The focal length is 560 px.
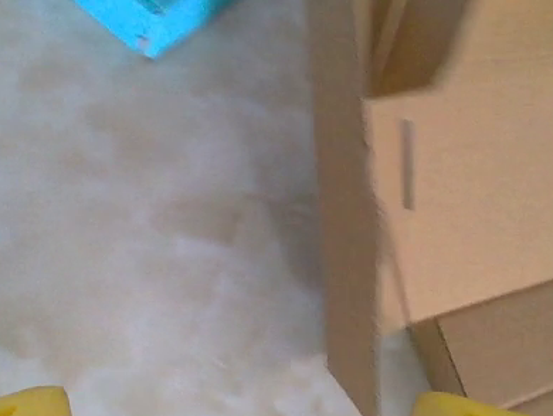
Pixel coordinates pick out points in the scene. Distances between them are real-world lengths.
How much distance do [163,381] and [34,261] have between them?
66 mm

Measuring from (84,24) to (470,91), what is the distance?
182mm

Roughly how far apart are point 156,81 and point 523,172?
0.600ft

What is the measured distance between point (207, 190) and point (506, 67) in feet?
0.469

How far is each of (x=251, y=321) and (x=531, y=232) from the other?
5.97 inches

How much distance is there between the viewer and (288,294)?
0.246 metres

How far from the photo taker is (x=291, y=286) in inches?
9.79

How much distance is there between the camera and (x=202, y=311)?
8.85 inches

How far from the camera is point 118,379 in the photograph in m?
0.199

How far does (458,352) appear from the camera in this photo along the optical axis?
0.254 m

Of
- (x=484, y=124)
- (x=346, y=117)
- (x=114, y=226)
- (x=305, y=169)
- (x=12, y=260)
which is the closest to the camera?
(x=346, y=117)

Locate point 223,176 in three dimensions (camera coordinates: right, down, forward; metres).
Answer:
(-0.025, -0.014, 0.259)

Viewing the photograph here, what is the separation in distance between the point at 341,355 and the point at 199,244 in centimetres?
7.7

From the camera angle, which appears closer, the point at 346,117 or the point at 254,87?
the point at 346,117

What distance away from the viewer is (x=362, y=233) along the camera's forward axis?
0.173m

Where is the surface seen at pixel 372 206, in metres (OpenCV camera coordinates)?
(0.028, 0.000, 0.166)

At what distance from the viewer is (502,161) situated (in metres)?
0.270

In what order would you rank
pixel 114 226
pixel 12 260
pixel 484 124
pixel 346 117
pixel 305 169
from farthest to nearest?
pixel 305 169 → pixel 484 124 → pixel 114 226 → pixel 12 260 → pixel 346 117

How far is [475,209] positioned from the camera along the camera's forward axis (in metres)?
0.267

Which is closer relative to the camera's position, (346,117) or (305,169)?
(346,117)

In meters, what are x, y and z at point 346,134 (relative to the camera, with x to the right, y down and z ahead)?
(0.022, -0.023, 0.180)

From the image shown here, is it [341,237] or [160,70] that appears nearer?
[341,237]

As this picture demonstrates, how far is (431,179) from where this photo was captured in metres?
0.253
